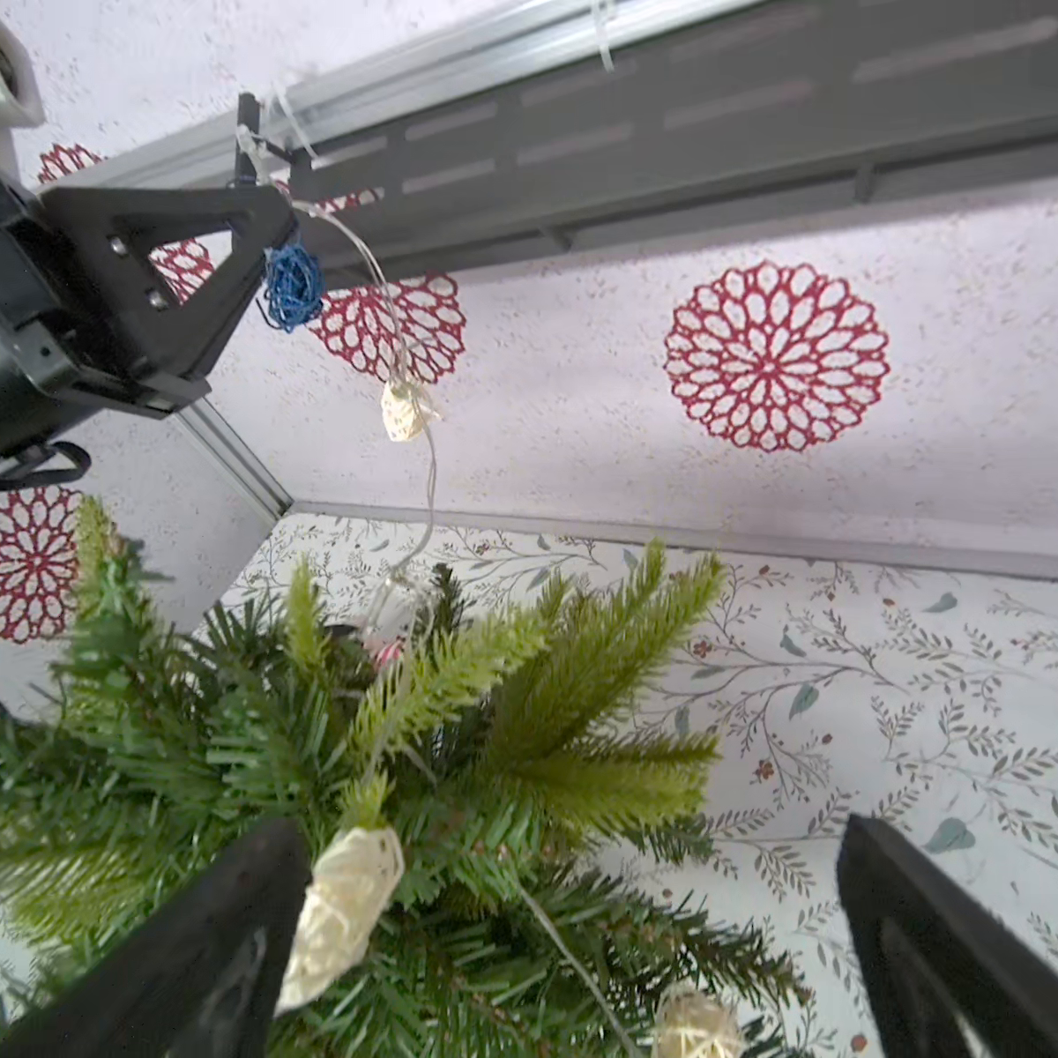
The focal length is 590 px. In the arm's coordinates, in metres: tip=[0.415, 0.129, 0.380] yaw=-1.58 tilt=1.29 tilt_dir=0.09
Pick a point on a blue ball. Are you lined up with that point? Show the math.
Blue ball: pixel (291, 283)
Where the gripper would land if lowered straight down: (726, 1025)
Gap right in the image ≈ -0.111 m
Gap up in the image ≈ 0.201 m
Image right, in the arm's axes = (cos(yaw), sin(yaw)) = (cos(-1.58), sin(-1.58)) = (-0.009, -1.000)
Image up, in the arm's axes = (-sin(yaw), cos(yaw)) = (1.000, -0.009)
Move = gap right × image right + gap up × image up = -0.111 × (-0.009, -1.000) + 0.201 × (1.000, -0.009) = (0.202, 0.109) m
Goal = tip + move = (0.415, 0.129) + (0.202, 0.109) = (0.617, 0.238) m
Length of the move = √(0.202² + 0.109²) = 0.230 m
Lined up (within 0.02 m)? 0.230 ≥ 0.02, so no
